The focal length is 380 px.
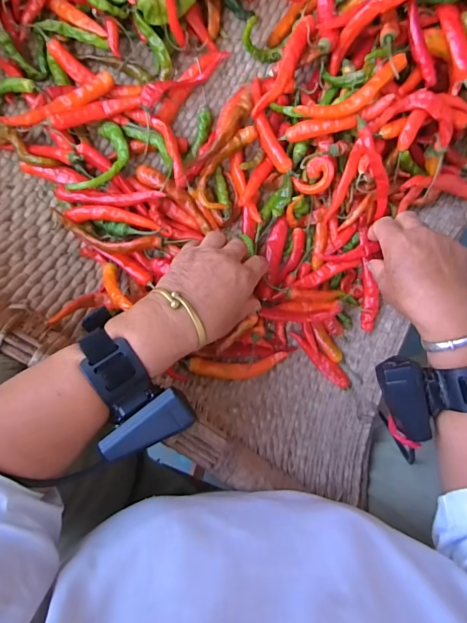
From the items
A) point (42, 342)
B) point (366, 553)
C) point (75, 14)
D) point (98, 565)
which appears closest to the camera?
point (98, 565)

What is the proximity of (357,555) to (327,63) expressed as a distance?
1.404ft

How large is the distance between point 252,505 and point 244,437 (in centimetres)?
9.1

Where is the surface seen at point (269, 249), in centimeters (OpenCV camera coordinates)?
(3.9, -6.6, 40.7)

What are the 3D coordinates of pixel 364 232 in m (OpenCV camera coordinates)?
(0.139, -0.084, 0.401)

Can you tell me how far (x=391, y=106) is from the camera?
0.35m

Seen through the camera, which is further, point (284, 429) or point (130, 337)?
point (284, 429)

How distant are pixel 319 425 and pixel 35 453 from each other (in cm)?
27.4

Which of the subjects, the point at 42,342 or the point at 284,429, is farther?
the point at 284,429

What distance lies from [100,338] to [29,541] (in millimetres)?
132

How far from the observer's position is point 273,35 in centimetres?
39.5

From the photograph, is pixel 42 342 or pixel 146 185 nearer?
pixel 42 342

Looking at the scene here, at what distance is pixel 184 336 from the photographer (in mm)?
283

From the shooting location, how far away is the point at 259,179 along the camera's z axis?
1.284ft

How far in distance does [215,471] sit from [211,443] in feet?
0.08

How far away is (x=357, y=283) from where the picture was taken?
1.375ft

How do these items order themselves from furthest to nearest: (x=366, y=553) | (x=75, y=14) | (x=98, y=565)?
(x=75, y=14) > (x=366, y=553) > (x=98, y=565)

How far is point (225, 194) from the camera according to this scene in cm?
39.9

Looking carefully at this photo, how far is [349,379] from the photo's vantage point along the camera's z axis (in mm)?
418

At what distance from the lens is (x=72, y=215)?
0.38 metres

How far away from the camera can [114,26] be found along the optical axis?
1.194 feet

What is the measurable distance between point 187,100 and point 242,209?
0.13 meters

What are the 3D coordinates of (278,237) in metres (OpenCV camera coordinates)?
(0.049, -0.080, 0.407)
